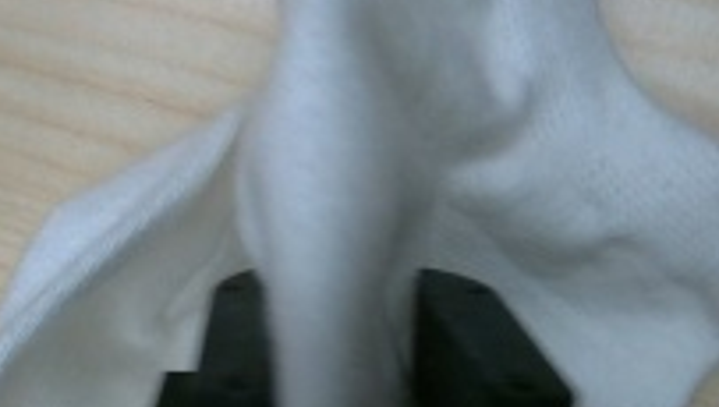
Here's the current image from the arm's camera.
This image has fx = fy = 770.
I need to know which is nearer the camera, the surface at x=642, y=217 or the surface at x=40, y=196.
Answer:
Pretty sure it's the surface at x=642, y=217.
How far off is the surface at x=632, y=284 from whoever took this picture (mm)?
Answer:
Close to 96 millimeters.
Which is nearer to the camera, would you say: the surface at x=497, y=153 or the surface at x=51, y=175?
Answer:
Pretty sure it's the surface at x=497, y=153.
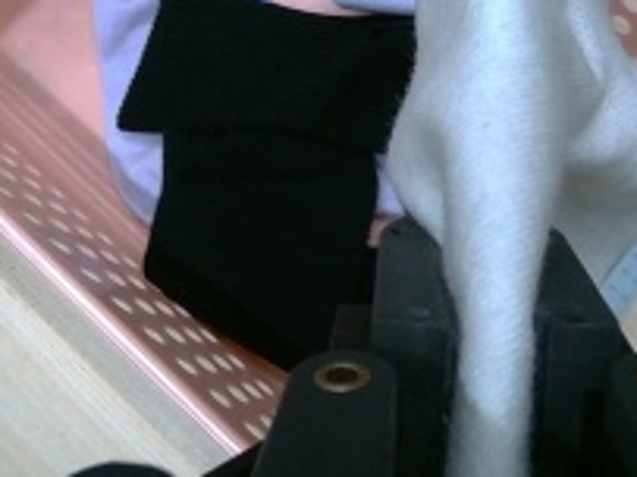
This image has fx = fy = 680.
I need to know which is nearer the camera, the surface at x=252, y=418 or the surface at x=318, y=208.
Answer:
Pretty sure it's the surface at x=252, y=418.
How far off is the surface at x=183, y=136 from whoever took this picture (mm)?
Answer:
Close to 286 millimeters.
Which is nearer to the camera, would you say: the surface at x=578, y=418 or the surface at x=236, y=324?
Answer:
Pretty sure it's the surface at x=578, y=418.
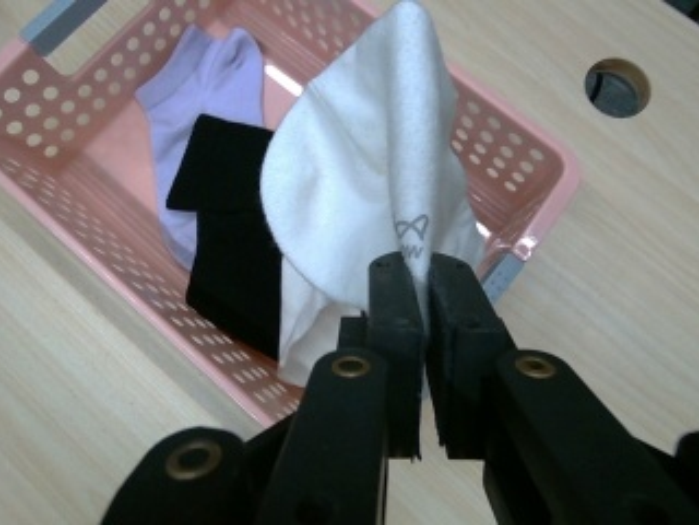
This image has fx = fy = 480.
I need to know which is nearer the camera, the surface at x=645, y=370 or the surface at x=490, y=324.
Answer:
Pretty sure it's the surface at x=490, y=324.
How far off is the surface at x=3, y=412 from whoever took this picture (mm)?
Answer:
Close to 320 millimeters.
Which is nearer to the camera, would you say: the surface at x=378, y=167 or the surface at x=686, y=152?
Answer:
Pretty sure it's the surface at x=378, y=167.
